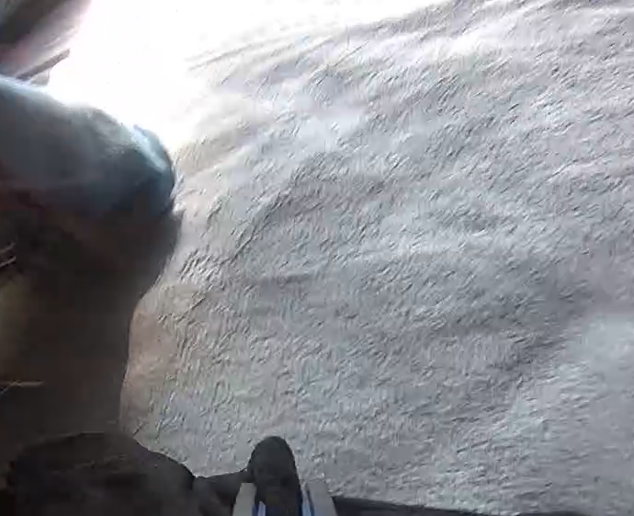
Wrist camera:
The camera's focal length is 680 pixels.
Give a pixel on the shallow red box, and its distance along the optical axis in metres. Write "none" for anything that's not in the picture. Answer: none
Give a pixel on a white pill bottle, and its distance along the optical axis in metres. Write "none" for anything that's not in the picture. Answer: none
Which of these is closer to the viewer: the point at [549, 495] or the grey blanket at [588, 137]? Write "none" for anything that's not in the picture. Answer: point at [549, 495]
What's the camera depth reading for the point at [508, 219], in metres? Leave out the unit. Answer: 0.274
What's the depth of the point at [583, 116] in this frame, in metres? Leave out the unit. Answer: 0.294
